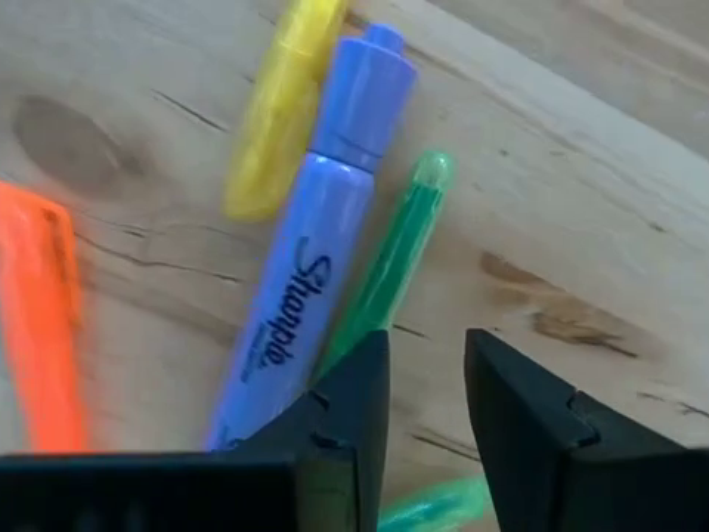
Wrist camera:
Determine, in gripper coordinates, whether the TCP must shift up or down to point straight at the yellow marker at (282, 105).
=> Up.
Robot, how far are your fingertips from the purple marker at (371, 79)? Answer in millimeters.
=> Approx. 60 mm.
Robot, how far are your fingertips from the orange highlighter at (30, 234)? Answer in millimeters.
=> Approx. 91 mm.
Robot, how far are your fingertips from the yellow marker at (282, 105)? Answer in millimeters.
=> Approx. 63 mm.
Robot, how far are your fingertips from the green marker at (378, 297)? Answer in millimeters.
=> Approx. 17 mm.
